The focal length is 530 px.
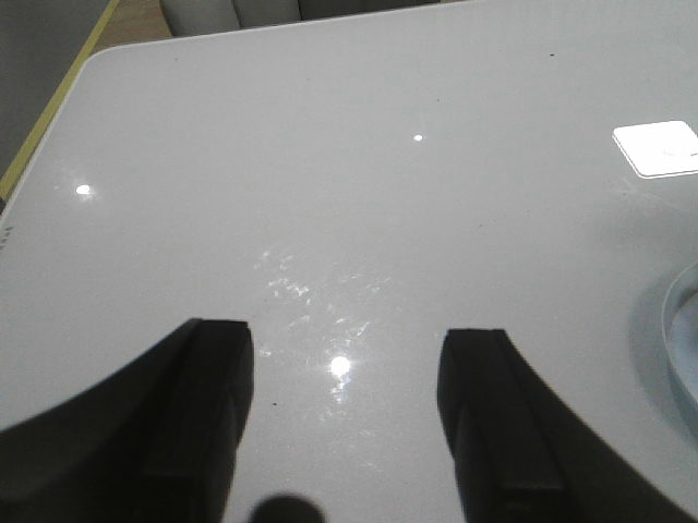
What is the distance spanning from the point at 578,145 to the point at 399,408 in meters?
0.326

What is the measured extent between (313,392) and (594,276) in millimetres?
236

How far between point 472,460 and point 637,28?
736mm

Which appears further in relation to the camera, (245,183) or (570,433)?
(245,183)

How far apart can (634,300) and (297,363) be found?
0.257 metres

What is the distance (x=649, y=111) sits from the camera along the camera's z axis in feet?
1.818

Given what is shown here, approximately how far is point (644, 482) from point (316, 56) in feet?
2.303

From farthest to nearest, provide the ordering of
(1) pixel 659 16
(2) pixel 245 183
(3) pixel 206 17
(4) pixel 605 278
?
(3) pixel 206 17, (1) pixel 659 16, (2) pixel 245 183, (4) pixel 605 278

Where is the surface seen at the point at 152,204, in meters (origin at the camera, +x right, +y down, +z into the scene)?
(-0.199, -0.033, 0.541)

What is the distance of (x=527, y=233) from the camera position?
459 millimetres

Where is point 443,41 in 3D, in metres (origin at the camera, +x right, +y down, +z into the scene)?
(0.122, -0.255, 0.701)

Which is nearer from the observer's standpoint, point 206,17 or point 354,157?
point 354,157

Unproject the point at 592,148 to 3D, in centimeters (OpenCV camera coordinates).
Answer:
(23.7, -8.6, 52.5)

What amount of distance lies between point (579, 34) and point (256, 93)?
0.410 m

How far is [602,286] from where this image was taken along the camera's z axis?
41.5 cm

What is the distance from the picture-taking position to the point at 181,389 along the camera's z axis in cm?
9.2

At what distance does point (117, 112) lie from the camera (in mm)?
665

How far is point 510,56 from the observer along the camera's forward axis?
658mm

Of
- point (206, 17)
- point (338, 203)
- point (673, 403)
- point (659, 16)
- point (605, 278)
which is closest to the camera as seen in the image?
point (673, 403)

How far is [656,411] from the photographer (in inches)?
13.63

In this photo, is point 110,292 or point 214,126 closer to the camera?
point 110,292

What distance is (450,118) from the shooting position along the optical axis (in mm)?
586

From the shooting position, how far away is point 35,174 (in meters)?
0.596
